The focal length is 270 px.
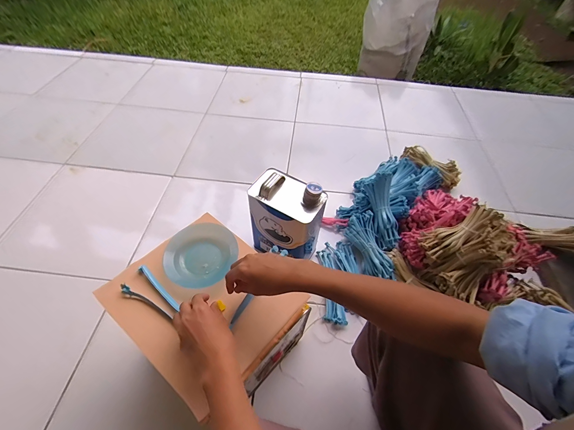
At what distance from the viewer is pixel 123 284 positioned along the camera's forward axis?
0.464 m

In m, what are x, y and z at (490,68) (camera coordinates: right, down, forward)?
(1.353, -0.973, 1.823)

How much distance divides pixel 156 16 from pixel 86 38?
0.589 meters

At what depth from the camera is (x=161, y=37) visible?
6.621 feet

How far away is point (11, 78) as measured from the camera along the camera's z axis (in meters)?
1.339

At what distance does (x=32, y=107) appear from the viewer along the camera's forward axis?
111.4cm

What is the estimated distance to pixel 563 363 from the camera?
0.678ft

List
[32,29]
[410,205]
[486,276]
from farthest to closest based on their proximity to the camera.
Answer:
[32,29] → [410,205] → [486,276]

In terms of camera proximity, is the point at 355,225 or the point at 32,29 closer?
the point at 355,225

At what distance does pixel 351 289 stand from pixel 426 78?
76.66 inches

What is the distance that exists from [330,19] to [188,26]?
1211mm

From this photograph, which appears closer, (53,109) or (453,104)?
(53,109)

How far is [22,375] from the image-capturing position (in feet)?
2.045

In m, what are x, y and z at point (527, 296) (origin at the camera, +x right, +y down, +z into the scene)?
(0.604, 0.204, 0.690)

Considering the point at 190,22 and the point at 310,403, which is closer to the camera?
the point at 310,403

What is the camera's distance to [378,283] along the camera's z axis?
0.341 meters

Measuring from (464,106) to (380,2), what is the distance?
71.1 centimetres

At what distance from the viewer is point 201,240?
512 millimetres

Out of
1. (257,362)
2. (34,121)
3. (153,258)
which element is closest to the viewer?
(257,362)

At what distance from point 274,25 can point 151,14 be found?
0.994 meters

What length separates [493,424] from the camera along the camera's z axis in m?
0.320

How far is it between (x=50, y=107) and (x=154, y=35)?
4.078ft

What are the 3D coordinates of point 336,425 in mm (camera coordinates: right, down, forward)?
(101, 428, 559)
